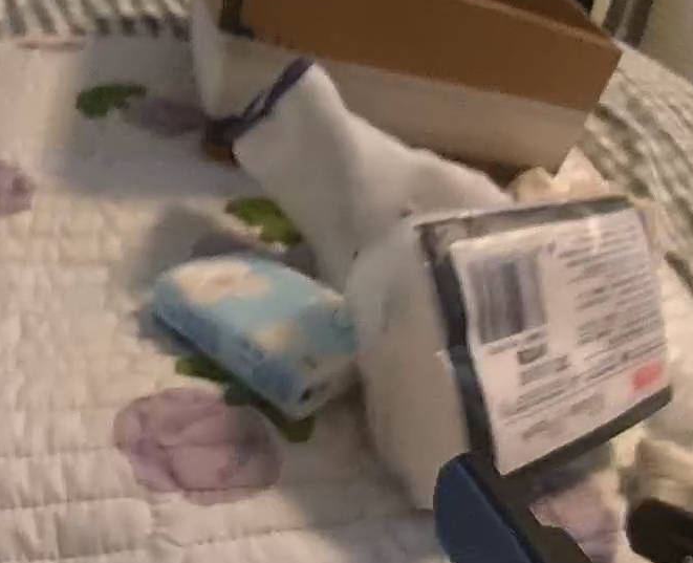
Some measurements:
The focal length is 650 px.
Input: Could you tell me how far apart the small blue tissue packet near (256, 328) and the open cardboard box near (403, 24) really are? (in inches)
Output: 6.2 inches.
Input: Could you tell me how far apart the dark-edged tissue pack near (549, 328) and the white sock near (319, 160) really are? (in inches)
Output: 4.1 inches.
Input: Could you tell me how far apart pixel (496, 359) and pixel (477, 435) really are? (in inches)
Output: 0.9 inches.
Input: Could you tell me how far apart pixel (157, 196) and pixel (194, 451) really are? (in inches)
Output: 5.4 inches.
Input: Could you tell me how far apart pixel (89, 495) and pixel (74, 525) really are? (in inches)
Output: 0.4 inches.
Input: What is the range offset of the open cardboard box near (403, 24) behind the dark-edged tissue pack near (549, 328)? (in inches)
Output: 3.3 inches.
Input: I'm trying to tell which is farther from the camera, the small blue tissue packet near (256, 328) or the white sock near (319, 160).
Output: The white sock.
Input: is the camera less than 9 inches away from pixel (89, 495)
Answer yes or no.
Output: Yes.
